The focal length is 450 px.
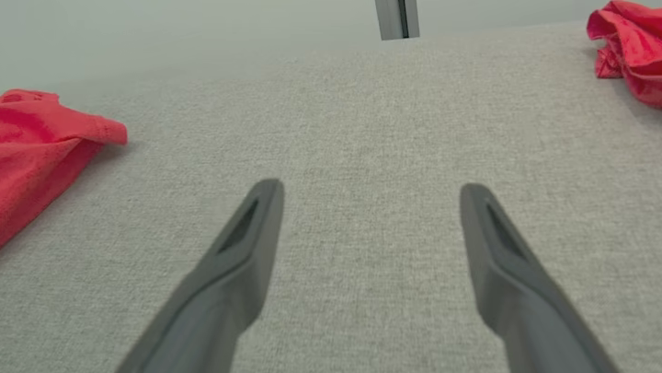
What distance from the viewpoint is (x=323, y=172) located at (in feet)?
0.881

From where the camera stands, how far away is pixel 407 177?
24.7cm

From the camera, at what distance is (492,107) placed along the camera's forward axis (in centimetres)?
28.7

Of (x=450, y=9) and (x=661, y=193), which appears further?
(x=450, y=9)

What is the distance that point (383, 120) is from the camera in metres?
0.301

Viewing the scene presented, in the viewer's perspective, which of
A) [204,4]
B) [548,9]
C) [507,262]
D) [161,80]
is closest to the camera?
[507,262]

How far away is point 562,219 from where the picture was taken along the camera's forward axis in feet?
0.661

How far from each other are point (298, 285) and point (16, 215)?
0.194 metres

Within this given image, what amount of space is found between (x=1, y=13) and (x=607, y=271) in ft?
3.605

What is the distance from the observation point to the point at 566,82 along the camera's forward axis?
29.4cm

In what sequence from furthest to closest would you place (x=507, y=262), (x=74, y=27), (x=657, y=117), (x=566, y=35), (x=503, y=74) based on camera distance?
(x=74, y=27) > (x=566, y=35) > (x=503, y=74) > (x=657, y=117) > (x=507, y=262)

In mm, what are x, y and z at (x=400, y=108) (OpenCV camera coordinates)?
(48, -55, 309)

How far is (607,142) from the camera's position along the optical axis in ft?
0.772

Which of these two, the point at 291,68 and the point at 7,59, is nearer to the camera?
the point at 291,68

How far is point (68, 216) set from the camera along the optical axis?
293 millimetres

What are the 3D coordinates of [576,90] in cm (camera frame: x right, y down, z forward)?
(16.3, -6.4, 28.3)

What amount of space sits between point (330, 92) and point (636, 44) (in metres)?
0.212

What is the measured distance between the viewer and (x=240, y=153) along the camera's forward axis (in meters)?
0.306

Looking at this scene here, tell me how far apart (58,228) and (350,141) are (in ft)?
0.601

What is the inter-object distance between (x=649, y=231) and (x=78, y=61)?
3.329 feet

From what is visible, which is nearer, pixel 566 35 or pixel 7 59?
pixel 566 35

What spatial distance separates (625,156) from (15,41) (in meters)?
1.093

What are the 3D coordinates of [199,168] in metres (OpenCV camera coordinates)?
(-0.084, -0.013, 0.302)
